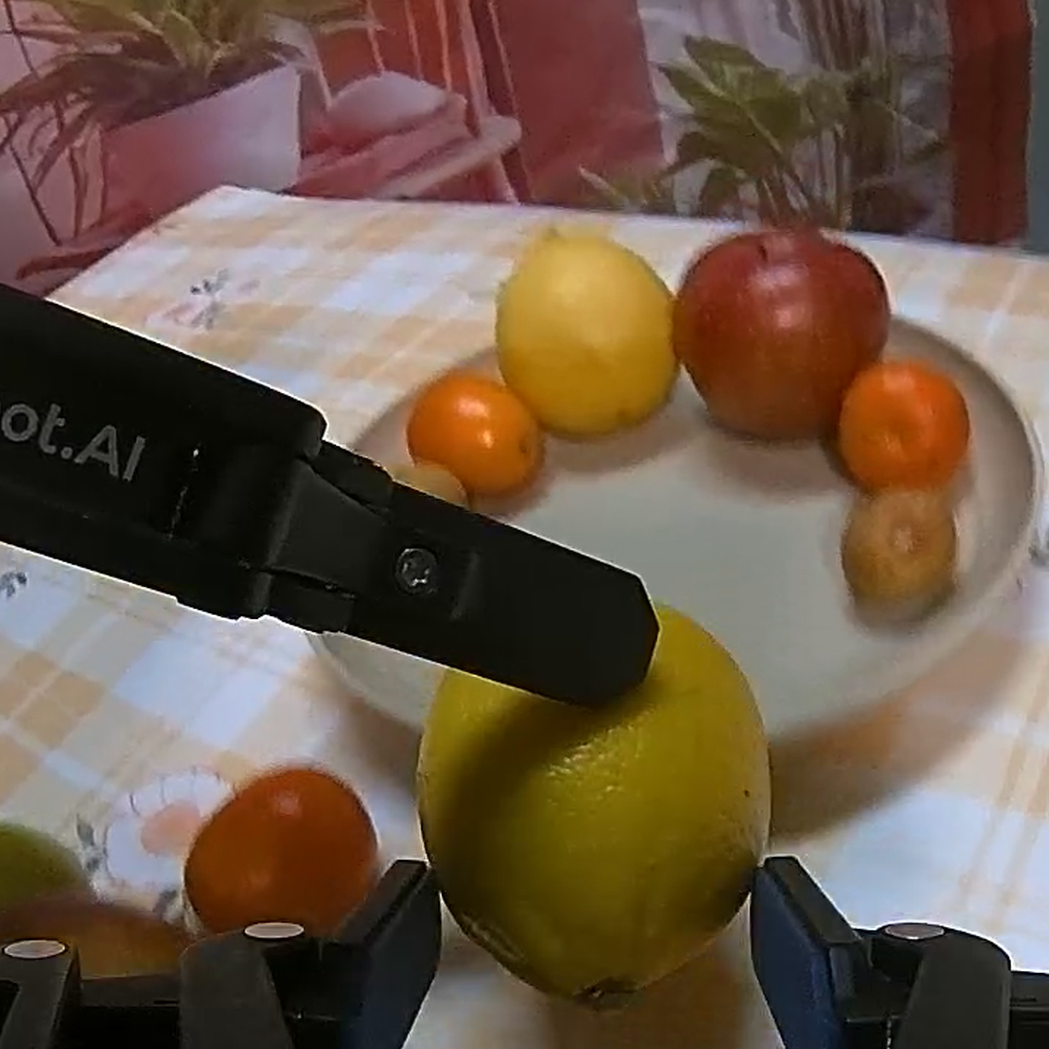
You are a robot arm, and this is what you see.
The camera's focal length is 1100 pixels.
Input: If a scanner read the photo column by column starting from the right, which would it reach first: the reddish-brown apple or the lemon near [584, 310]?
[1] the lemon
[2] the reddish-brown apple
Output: [2] the reddish-brown apple
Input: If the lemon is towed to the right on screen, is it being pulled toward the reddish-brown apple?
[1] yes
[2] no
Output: [1] yes
